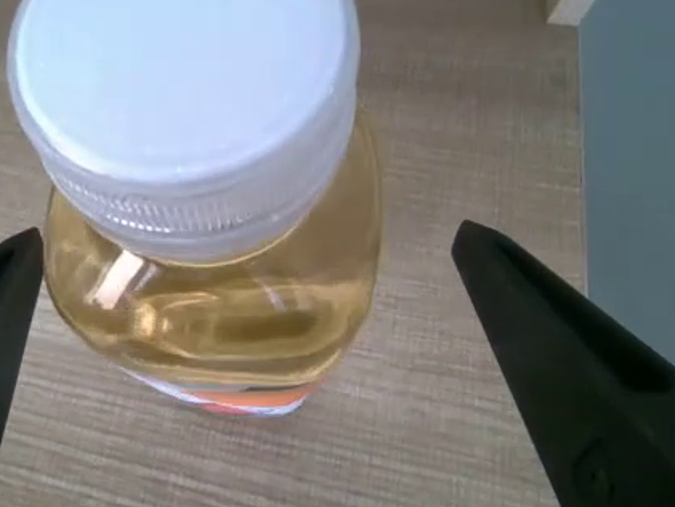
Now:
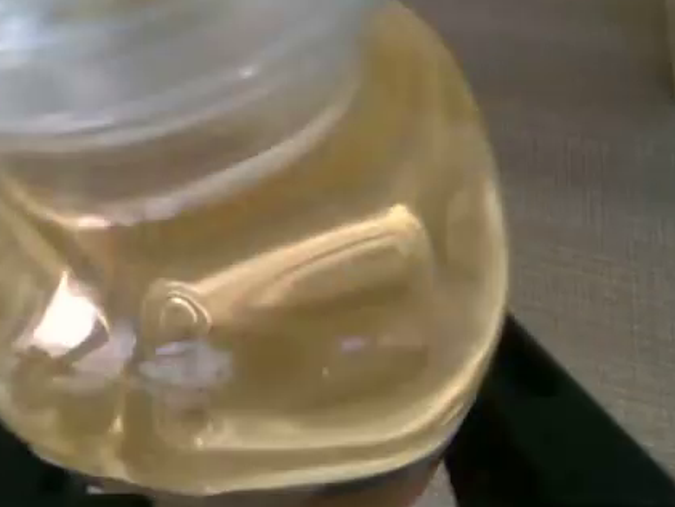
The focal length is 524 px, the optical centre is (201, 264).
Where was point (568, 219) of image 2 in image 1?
[449, 126]
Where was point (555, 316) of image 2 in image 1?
[433, 206]
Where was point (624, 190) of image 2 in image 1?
[497, 99]
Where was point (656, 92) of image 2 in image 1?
[531, 12]
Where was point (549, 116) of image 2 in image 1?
[440, 40]
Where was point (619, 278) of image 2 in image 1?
[487, 171]
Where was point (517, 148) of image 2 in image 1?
[411, 70]
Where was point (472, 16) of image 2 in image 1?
out of view
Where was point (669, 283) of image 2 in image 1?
[526, 172]
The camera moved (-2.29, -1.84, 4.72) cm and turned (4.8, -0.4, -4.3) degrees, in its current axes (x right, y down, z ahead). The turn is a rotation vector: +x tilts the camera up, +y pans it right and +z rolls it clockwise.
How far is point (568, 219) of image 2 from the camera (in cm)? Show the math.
Same point in image 1: (449, 126)
Lens distortion: small
Corrected for the turn = (449, 126) rotated by (-4.8, 0.4, 4.3) degrees = (457, 190)
Disparity in x = 457 − 568 = -111 px
Pixels from centre = 457 − 201 = 256 px
Depth = (focal length × move right − pixels from centre × move ahead) ÷ disparity = (524 × (-2.29) − 256 × 4.72) ÷ (-111) = (-1199.96 − 1208.32) ÷ (-111) = -2408.28 ÷ (-111) = 21.7 cm
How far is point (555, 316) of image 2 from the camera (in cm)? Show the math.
Same point in image 1: (433, 206)
Lens distortion: small
Corrected for the turn = (433, 206) rotated by (-4.8, 0.4, 4.3) degrees = (438, 268)
Disparity in x = 438 − 555 = -117 px
Pixels from centre = 438 − 201 = 237 px
Depth = (focal length × move right − pixels from centre × move ahead) ÷ disparity = (524 × (-2.29) − 237 × 4.72) ÷ (-117) = (-1199.96 − 1118.64) ÷ (-117) = -2318.6 ÷ (-117) = 19.8 cm
